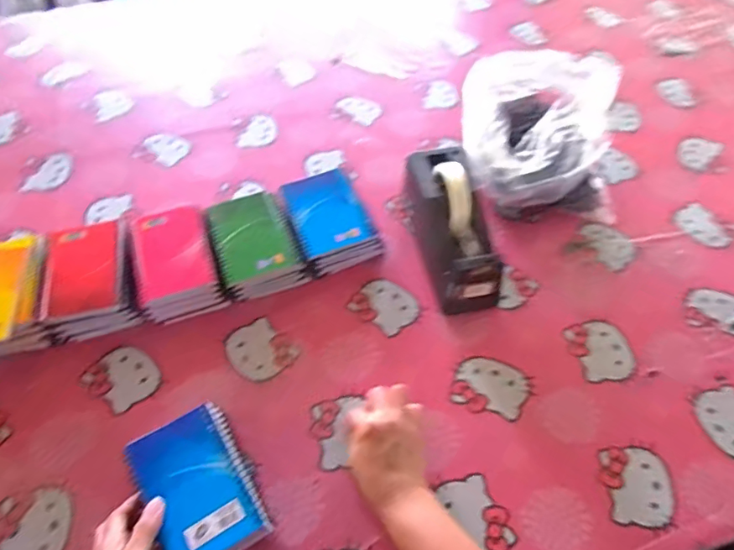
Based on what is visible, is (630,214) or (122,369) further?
(630,214)

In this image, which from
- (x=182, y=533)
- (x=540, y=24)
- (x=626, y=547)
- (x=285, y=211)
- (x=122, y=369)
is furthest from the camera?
(x=540, y=24)

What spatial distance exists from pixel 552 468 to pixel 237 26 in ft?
3.178

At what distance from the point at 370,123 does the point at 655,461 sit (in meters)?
0.625

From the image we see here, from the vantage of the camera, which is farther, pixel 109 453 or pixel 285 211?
pixel 285 211

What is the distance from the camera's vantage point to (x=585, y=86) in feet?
2.163

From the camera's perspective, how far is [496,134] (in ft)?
2.202

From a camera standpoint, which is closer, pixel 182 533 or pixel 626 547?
pixel 182 533

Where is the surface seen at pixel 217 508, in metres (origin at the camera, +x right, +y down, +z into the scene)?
(-0.136, 0.212, 0.464)

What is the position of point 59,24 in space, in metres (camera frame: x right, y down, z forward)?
(-0.595, -0.483, 0.991)

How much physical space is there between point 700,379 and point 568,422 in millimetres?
176

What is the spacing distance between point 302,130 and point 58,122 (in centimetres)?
39.1

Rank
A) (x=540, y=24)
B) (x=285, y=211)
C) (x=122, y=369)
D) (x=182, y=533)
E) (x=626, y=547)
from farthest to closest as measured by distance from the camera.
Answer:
1. (x=540, y=24)
2. (x=285, y=211)
3. (x=122, y=369)
4. (x=626, y=547)
5. (x=182, y=533)

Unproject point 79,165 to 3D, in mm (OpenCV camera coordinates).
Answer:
(-444, -168, 790)

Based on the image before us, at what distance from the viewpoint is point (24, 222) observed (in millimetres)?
704

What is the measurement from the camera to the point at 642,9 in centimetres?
107.6

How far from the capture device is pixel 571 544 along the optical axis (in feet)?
1.643

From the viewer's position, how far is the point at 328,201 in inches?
27.14

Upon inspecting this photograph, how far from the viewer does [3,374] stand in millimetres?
593

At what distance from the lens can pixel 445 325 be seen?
2.098 ft

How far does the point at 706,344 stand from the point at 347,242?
456 millimetres

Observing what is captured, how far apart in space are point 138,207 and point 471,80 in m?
0.502

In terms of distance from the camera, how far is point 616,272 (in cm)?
68.7
